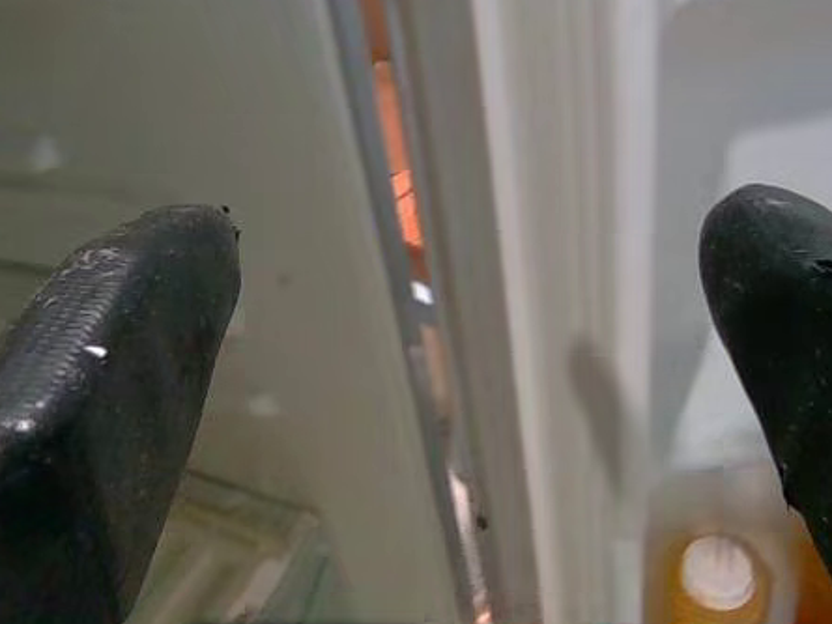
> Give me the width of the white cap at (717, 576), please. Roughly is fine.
Around 4 centimetres across.
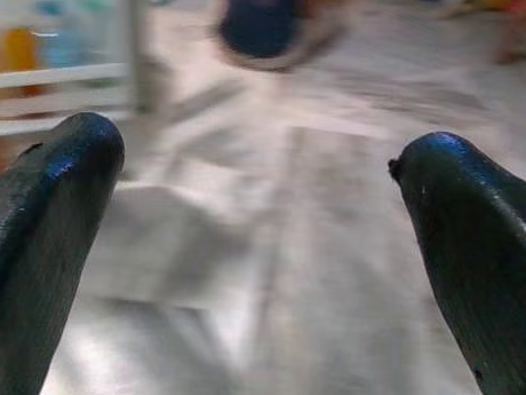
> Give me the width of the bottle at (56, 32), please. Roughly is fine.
Around 8 centimetres across.
